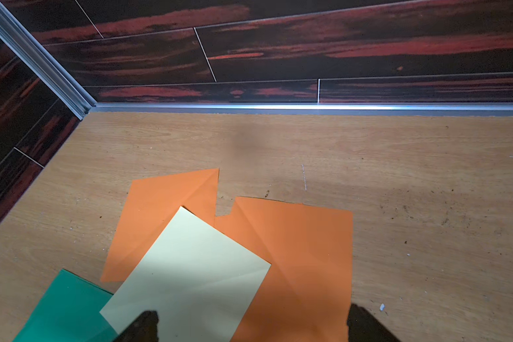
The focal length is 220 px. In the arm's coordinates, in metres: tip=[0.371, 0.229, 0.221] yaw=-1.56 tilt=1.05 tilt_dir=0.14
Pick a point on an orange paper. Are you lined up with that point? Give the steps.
Orange paper: pixel (300, 273)
Where the gripper would land if lowered straight down: (284, 340)
Gap right in the image ≈ 0.028 m
Gap up in the image ≈ 0.074 m
Image right, in the arm's axes = (cos(yaw), sin(yaw)) = (cos(-1.56), sin(-1.56)) = (0.011, -1.000)
Image up, in the arm's axes = (-sin(yaw), cos(yaw)) = (1.000, 0.011)
Move = gap right × image right + gap up × image up = 0.028 × (0.011, -1.000) + 0.074 × (1.000, 0.011) = (0.074, -0.027) m
Goal = tip + move = (0.371, 0.229) + (0.074, -0.027) = (0.445, 0.202) m
Length of the move = √(0.074² + (-0.027)²) = 0.079 m
Lined up (within 0.02 m)? 0.079 ≥ 0.02, so no
